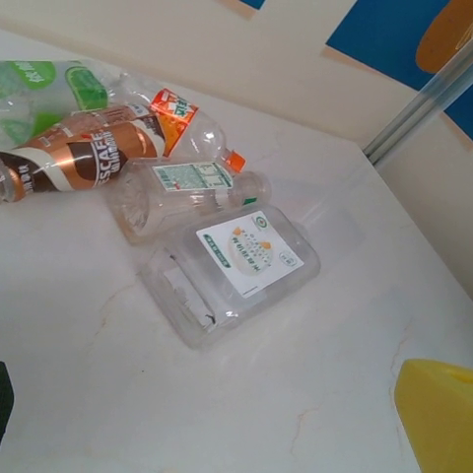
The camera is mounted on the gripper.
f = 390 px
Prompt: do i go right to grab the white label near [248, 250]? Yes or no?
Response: Yes

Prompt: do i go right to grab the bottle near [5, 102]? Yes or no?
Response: No

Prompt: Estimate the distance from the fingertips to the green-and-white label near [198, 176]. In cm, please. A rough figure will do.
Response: Around 24 cm

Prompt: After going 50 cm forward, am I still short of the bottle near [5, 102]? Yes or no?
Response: No

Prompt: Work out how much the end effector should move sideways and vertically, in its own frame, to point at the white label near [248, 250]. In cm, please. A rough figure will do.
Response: 4 cm to the right, 7 cm down

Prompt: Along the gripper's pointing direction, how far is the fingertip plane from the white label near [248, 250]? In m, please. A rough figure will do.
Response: Around 0.20 m

